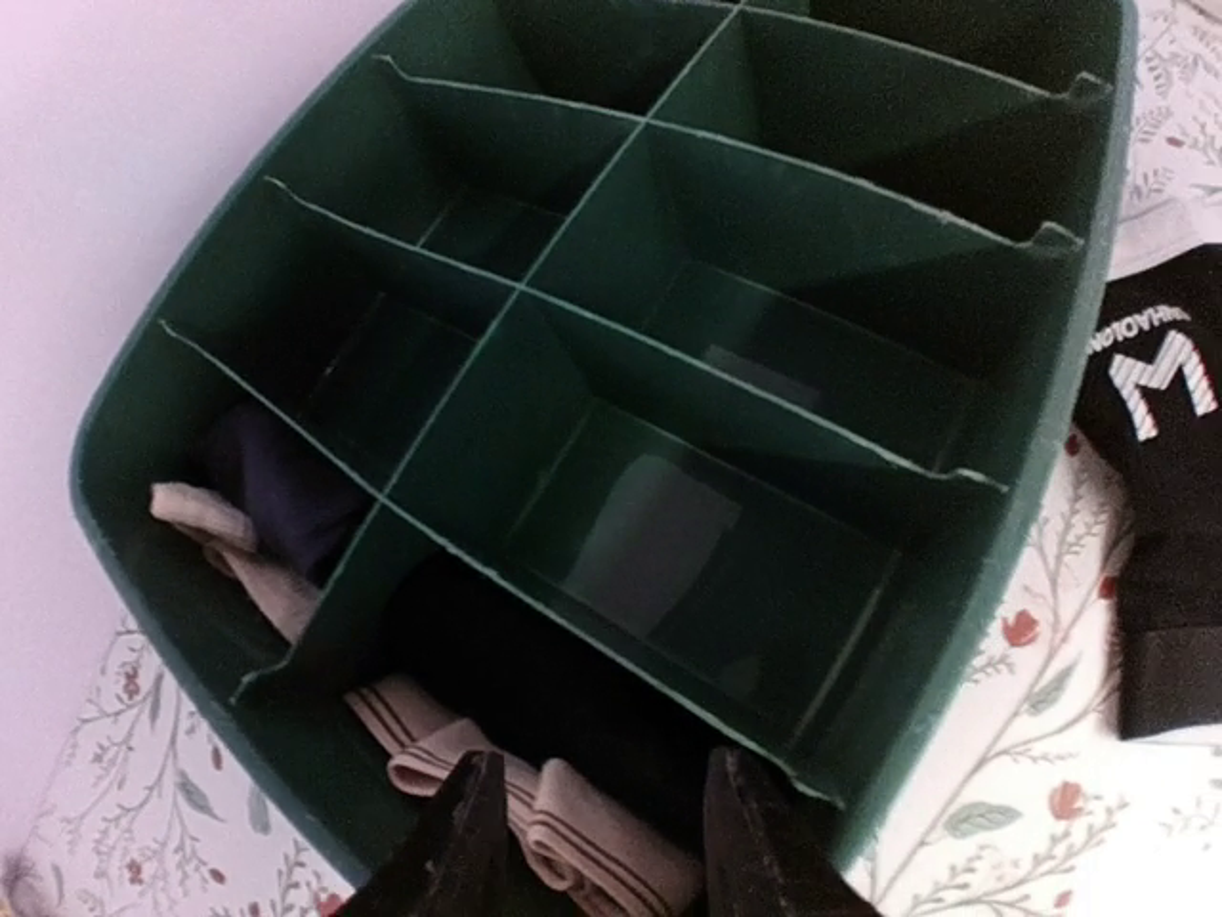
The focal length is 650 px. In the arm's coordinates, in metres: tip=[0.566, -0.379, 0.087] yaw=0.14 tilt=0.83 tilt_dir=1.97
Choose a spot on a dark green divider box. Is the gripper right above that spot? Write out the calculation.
Dark green divider box: pixel (680, 310)
Spot straight below the gripper: (654, 753)
Error right in the picture ≈ 0.003 m
Error up in the picture ≈ 0.130 m
Picture right, in the arm's axes = (cos(yaw), sin(yaw)) = (cos(0.14), sin(0.14)) = (0.990, 0.140)
Picture up, in the arm's axes = (-sin(yaw), cos(yaw)) = (-0.140, 0.990)
Move = error right × picture right + error up × picture up = 0.003 × (0.990, 0.140) + 0.130 × (-0.140, 0.990) = (-0.015, 0.129) m
Target = tip + move = (0.566, -0.379) + (-0.015, 0.129) = (0.551, -0.250) m
Distance to move = √((-0.015)² + 0.129²) = 0.130 m
Lined up (within 0.02 m)? 0.130 ≥ 0.02, so no
